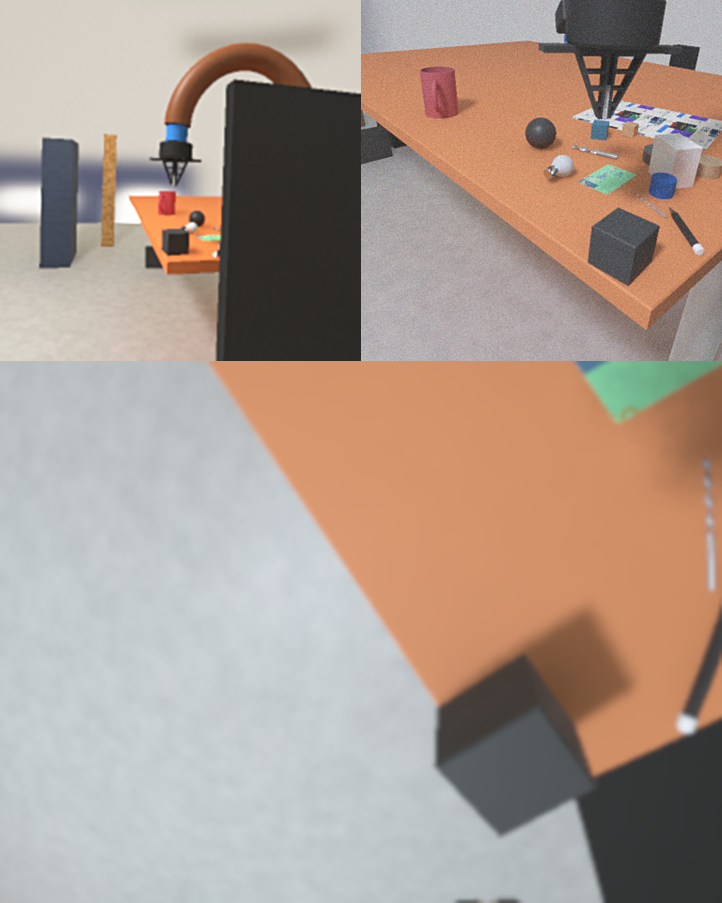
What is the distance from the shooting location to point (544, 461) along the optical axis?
198mm

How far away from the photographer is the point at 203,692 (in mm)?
1188

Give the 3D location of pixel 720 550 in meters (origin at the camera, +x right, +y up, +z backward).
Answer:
(0.157, 0.044, -0.196)

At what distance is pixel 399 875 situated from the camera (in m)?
1.34

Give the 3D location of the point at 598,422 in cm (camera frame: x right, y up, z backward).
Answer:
(9.1, 8.9, -18.8)

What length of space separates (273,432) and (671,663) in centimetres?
20.8

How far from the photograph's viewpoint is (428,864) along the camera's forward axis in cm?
130.6

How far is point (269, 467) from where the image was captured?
0.97 metres

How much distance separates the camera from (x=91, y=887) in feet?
5.25

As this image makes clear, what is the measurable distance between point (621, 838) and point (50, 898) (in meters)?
2.13

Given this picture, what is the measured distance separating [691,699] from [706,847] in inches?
15.25

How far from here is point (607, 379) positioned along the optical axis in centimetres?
18.0

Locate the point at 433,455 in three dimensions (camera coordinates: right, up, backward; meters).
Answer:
(0.027, 0.072, -0.205)

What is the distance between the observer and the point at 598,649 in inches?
8.83

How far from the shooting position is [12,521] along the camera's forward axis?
1087 millimetres
